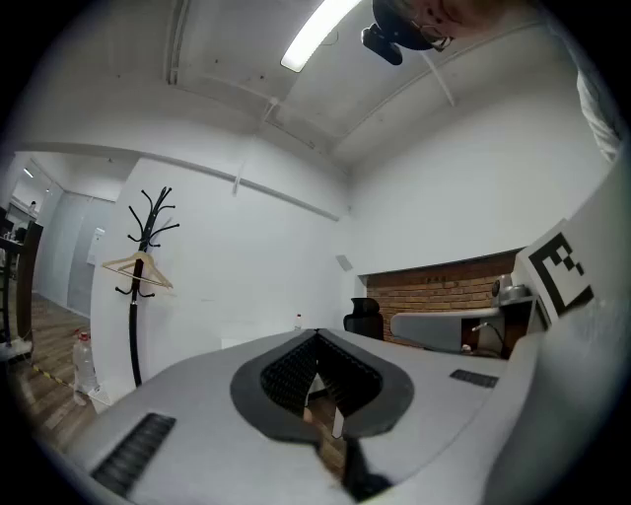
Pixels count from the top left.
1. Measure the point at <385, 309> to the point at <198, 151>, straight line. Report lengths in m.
2.537 m
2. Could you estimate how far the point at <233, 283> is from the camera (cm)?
113.7 cm
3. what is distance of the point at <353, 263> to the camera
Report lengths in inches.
69.3 in
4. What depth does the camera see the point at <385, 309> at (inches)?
58.2 in
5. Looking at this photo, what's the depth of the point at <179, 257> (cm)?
93.4 cm
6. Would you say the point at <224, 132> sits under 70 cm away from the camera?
no
